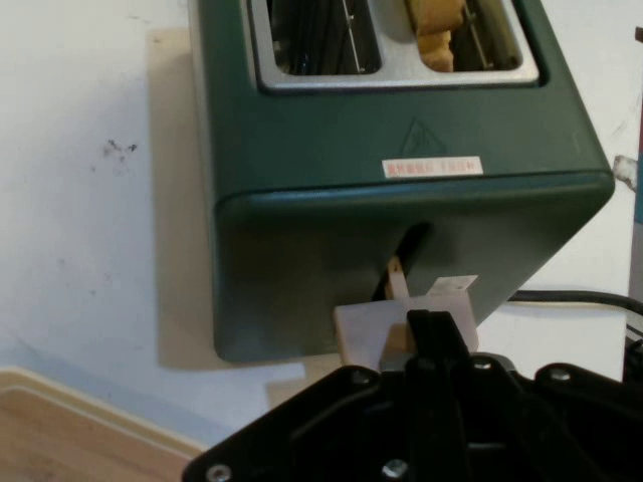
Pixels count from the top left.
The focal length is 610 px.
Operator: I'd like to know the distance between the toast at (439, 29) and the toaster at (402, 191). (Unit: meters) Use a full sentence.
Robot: A straight line from the toast at (439, 29) to the toaster at (402, 191) would be 0.065 m long.
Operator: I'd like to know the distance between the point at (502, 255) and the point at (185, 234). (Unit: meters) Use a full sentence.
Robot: A straight line from the point at (502, 255) to the point at (185, 234) would be 0.184 m long.
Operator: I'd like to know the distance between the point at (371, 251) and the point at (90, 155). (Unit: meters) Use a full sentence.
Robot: A straight line from the point at (371, 251) to the point at (90, 155) would be 0.221 m long.
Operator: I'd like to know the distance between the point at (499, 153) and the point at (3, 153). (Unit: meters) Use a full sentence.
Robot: A straight line from the point at (499, 153) to the point at (3, 153) would be 0.284 m long.
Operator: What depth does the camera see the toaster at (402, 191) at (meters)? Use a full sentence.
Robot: From where the picture was taken, the toaster at (402, 191) is about 0.175 m away.
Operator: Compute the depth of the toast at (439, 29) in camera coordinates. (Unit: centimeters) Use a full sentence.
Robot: From where the picture was taken, the toast at (439, 29) is about 20.4 cm away.
